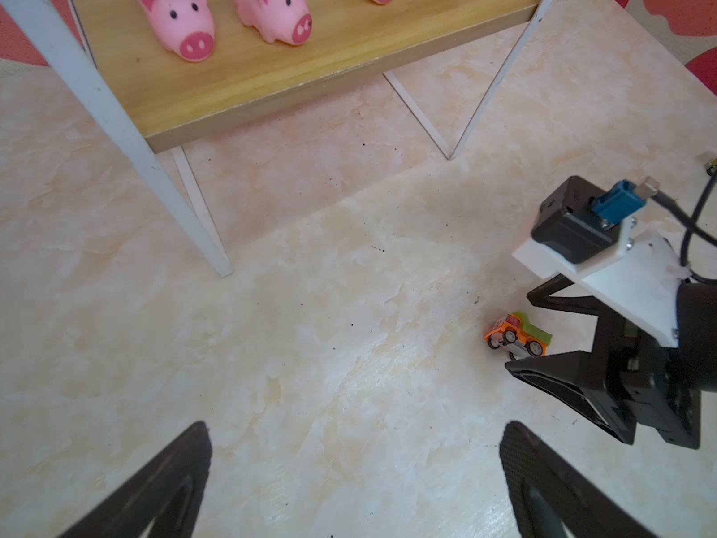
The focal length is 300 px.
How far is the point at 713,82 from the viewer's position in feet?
1.616

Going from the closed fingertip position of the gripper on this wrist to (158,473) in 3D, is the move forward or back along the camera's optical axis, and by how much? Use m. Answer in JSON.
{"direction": "back", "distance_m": 0.024}

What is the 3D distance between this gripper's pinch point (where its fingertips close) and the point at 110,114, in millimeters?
155

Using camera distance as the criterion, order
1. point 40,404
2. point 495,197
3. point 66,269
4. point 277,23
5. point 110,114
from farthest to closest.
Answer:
1. point 495,197
2. point 66,269
3. point 40,404
4. point 277,23
5. point 110,114

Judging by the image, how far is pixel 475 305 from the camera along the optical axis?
0.993 ft

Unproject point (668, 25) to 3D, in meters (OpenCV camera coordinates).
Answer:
(0.539, -0.396, 0.516)

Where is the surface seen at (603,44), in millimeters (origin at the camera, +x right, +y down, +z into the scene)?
(391, -335, 473)

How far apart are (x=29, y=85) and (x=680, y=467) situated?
2.511 ft

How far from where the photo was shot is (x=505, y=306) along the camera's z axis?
12.02 inches

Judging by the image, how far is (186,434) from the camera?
8.5 centimetres

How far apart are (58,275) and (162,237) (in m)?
0.091

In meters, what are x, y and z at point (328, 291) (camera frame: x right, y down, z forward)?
(-0.029, 0.020, 0.293)

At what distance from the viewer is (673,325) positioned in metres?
0.162

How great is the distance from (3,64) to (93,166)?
0.579 ft

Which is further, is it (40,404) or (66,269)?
(66,269)

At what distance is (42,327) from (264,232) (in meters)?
0.199

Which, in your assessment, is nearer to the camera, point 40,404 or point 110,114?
point 110,114

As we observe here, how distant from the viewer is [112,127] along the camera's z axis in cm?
13.1

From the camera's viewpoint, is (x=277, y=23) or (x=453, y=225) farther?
(x=453, y=225)

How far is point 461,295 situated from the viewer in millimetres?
305

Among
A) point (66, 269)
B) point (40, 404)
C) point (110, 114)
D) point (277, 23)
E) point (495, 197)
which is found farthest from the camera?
point (495, 197)

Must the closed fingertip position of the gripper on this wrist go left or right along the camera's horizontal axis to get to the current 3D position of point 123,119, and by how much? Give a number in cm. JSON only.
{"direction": "left", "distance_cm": 10.2}

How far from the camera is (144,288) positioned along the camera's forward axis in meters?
0.278

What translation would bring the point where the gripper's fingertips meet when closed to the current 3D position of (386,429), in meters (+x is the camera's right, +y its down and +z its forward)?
(0.024, 0.078, 0.161)

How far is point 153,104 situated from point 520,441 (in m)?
0.206

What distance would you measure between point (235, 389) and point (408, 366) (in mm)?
151

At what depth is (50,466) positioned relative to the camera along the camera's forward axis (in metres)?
0.227
